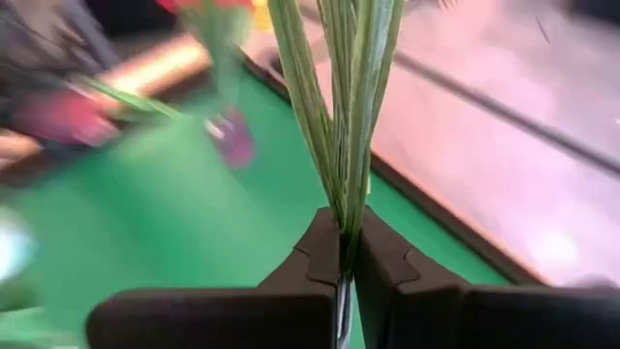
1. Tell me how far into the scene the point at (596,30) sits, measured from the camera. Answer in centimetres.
185.4 centimetres.
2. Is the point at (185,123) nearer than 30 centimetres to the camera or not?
No.
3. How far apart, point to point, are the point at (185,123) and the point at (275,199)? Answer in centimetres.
23.2 centimetres.
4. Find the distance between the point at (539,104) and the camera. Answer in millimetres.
1577 millimetres.
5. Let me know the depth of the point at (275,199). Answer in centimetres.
44.7 centimetres.
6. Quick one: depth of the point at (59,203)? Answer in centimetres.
47.7 centimetres.
